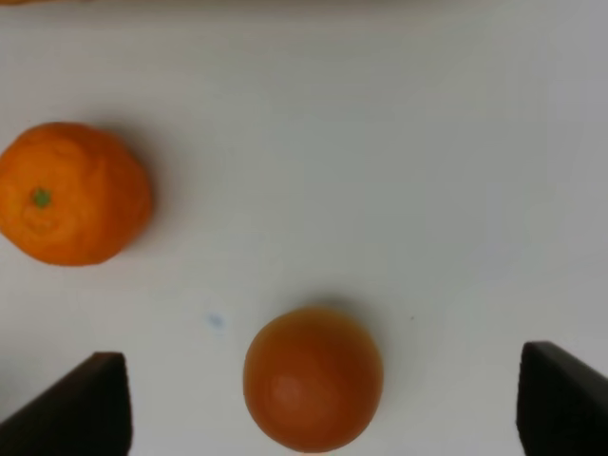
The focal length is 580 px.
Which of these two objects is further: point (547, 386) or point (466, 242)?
point (466, 242)

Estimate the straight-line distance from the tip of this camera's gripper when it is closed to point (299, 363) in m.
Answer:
0.138

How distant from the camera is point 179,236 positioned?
0.314 metres

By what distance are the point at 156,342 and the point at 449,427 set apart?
0.528 feet

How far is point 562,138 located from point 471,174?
46 mm

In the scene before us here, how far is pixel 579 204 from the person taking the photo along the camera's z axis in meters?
0.284

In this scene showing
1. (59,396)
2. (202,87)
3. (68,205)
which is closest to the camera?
(59,396)

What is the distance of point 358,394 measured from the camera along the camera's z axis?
0.258 meters

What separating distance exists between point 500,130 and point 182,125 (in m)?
0.165

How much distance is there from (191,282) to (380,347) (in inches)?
4.20

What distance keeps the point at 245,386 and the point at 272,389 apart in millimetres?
22

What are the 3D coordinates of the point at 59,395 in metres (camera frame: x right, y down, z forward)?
(-0.041, 0.028, 0.098)

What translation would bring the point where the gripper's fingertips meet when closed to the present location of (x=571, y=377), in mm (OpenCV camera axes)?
(42, -5, -22)

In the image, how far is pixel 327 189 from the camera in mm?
302

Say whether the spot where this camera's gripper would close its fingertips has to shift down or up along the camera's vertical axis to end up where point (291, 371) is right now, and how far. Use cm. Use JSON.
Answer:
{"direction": "down", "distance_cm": 3.2}

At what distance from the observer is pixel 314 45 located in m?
0.302

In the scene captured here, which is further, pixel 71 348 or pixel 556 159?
pixel 71 348

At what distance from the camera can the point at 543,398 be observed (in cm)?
10.6

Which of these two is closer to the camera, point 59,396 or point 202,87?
point 59,396

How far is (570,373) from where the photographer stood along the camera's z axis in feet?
0.328

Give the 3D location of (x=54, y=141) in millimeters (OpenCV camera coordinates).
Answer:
(-117, -41, 272)

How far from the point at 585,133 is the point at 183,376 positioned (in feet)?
0.789

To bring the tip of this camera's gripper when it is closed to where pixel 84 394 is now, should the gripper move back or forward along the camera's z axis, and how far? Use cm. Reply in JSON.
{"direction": "back", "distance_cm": 2.1}

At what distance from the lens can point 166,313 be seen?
1.039ft

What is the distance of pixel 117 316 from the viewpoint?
32.1 centimetres

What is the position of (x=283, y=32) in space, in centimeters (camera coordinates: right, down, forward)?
(-1.2, -10.3, 30.5)

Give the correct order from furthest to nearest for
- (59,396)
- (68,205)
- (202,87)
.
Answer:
1. (202,87)
2. (68,205)
3. (59,396)
